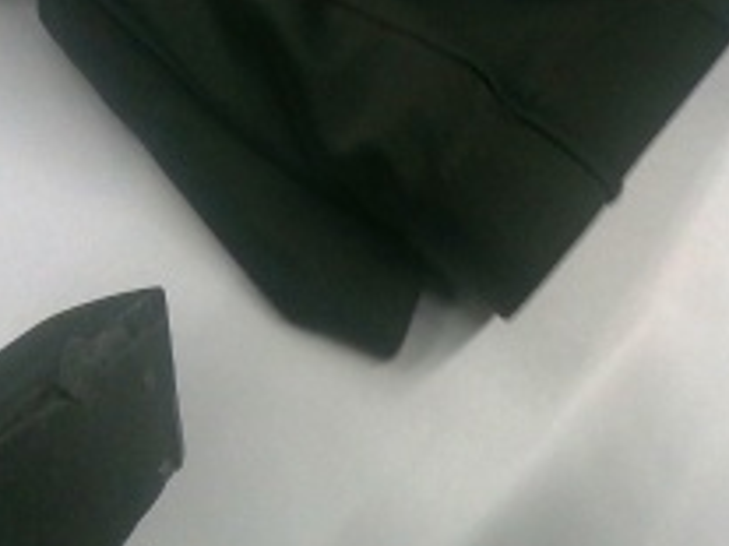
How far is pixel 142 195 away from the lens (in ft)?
0.557

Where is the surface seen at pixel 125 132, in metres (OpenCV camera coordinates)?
(-0.051, -0.031, 0.178)

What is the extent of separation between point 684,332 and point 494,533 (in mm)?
65

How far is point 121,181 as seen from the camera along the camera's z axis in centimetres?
17.1

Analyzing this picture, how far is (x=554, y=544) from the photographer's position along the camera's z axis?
0.138 m

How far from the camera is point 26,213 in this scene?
166 mm

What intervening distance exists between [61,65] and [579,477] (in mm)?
145

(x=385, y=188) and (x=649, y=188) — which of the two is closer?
(x=385, y=188)

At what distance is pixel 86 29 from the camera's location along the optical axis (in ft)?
0.565

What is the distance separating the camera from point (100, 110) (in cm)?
18.0

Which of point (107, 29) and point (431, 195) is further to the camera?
point (107, 29)

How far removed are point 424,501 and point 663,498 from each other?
4.8cm

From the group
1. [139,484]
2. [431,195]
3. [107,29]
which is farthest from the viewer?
[107,29]

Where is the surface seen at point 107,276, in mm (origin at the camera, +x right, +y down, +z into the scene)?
(-49, 1, 160)

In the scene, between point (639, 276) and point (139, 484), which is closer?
point (139, 484)

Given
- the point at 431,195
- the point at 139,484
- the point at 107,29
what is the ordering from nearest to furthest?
the point at 139,484
the point at 431,195
the point at 107,29

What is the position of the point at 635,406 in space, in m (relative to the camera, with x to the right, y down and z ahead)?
(0.057, 0.028, 0.154)

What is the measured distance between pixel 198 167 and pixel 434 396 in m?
0.068

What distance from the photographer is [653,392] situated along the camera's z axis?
15.6 centimetres

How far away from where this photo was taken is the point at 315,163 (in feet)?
0.483

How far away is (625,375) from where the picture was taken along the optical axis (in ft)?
0.518

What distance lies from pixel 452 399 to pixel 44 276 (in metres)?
0.083

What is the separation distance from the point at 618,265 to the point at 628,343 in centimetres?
2.0
